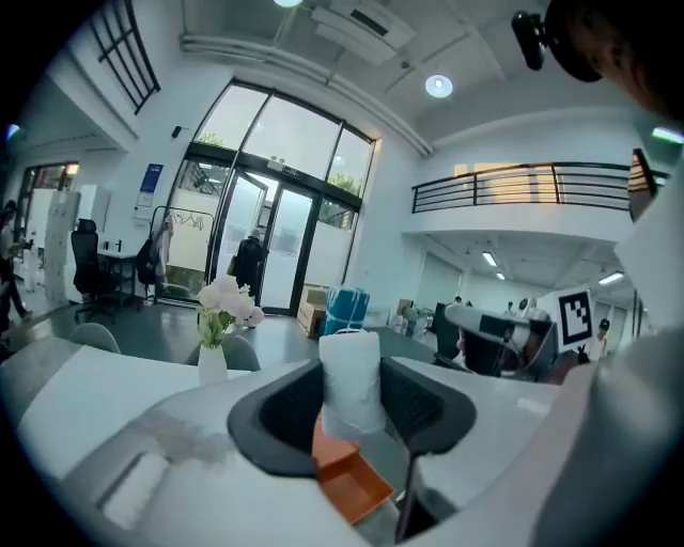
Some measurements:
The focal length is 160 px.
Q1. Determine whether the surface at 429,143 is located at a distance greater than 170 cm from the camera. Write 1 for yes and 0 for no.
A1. 1

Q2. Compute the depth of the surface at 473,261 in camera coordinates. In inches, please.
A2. 182 in

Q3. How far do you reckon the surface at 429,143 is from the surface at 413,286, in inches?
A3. 150 in

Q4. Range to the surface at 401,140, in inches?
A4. 125 in

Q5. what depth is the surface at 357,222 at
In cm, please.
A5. 336 cm

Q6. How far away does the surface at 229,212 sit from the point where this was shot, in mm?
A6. 2248 mm

